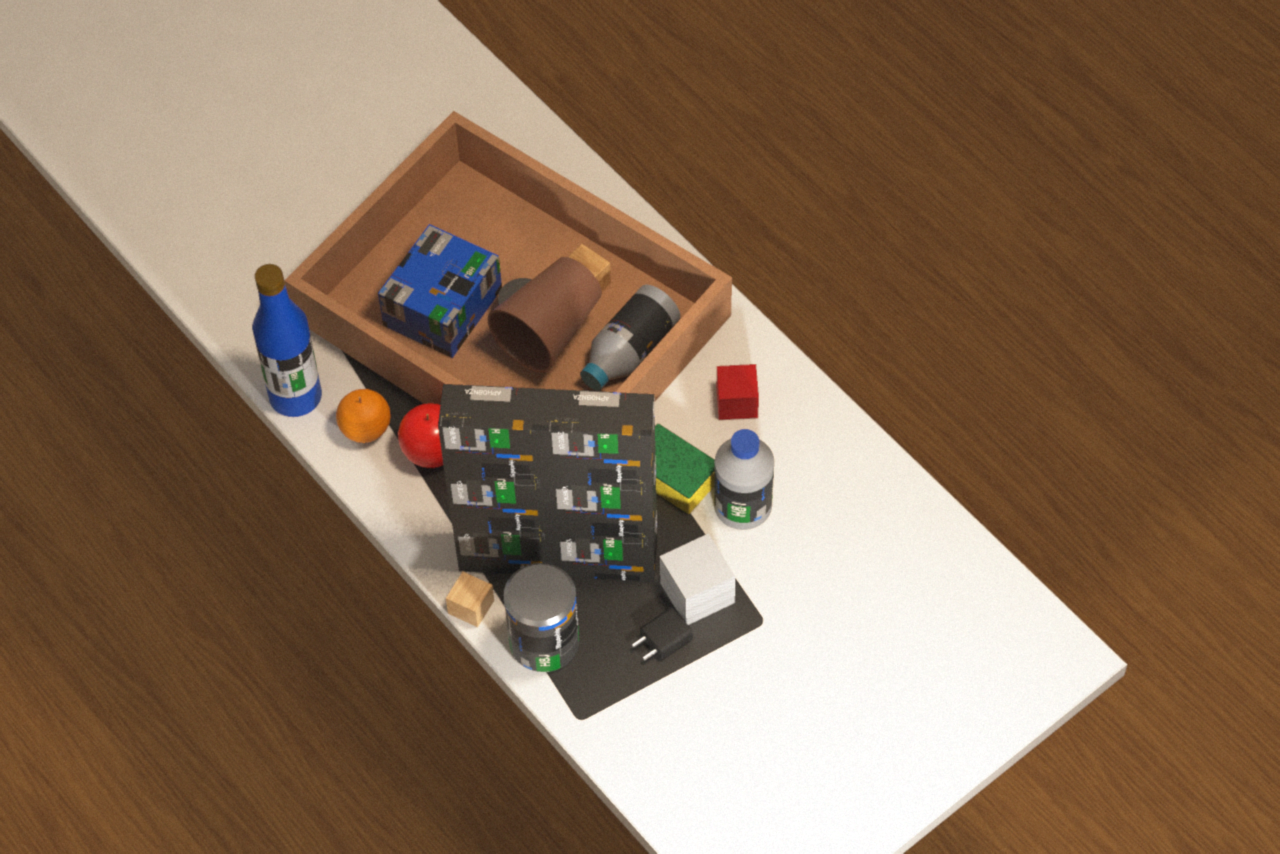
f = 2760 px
How far does the block @ column 697, row 579 lie from the point of view of this shot? Measure in metres. A rough figure will do.
about 2.9 meters
Depth-wise, the box @ column 440, row 290 or the spot at column 973, row 211: which comes first?
the box @ column 440, row 290
I'd like the distance from the camera to the spot at column 303, row 471. Measure in metres. A rough figure will do.
about 4.0 meters
Estimate how far from the lens the can @ column 541, row 617 is. Measure in metres. A rough figure will do.
about 2.8 meters
Find the distance between the can @ column 541, row 617 and the box @ column 440, row 290. Measure in metres. A rough figure will do.
about 0.5 meters
Is the spot at column 561, row 760 less than 2 meters from the camera? Reply YES or NO.
NO
